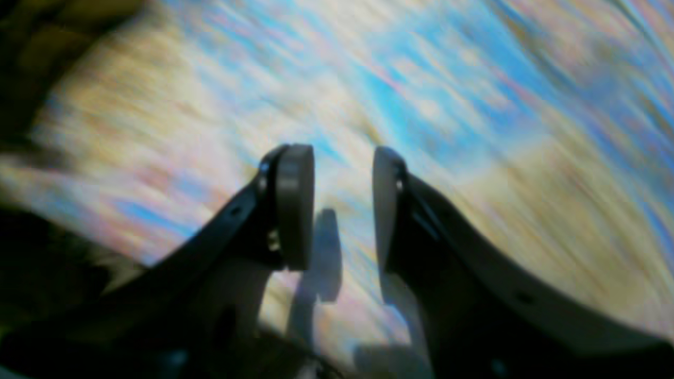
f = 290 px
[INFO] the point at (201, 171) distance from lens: 0.17 m
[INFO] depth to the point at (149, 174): 0.18 m
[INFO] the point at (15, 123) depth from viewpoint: 0.19 m
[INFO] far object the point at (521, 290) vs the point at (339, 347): the point at (339, 347)
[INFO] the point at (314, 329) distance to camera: 0.15 m
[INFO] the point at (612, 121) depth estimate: 0.15 m
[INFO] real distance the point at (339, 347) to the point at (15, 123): 0.25 m
